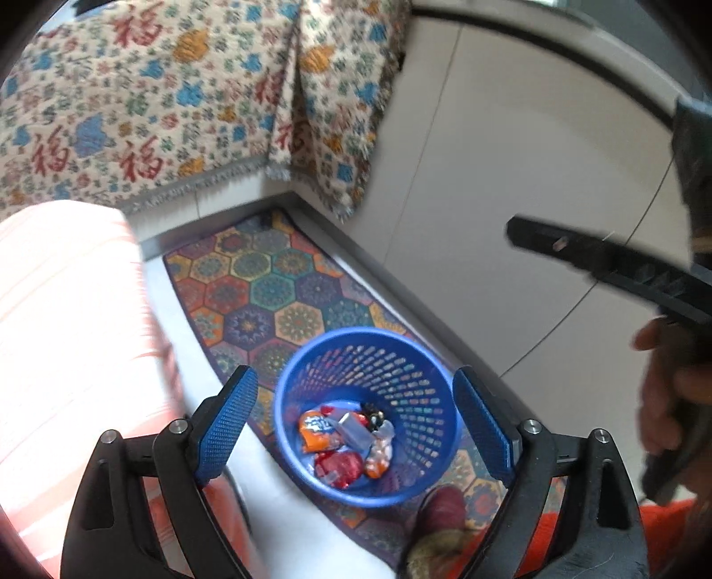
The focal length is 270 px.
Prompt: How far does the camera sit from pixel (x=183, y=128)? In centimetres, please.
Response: I'd say 49.5 cm.

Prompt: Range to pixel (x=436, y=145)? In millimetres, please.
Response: 512 mm or so.

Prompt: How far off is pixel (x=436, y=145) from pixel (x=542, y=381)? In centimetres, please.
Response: About 56.3 cm, straight-line.

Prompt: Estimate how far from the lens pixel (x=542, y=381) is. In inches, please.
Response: 19.4 in from the camera.

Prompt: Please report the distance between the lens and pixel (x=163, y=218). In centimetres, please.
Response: Looks like 61.8 cm.

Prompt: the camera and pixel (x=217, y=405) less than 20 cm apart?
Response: Yes.

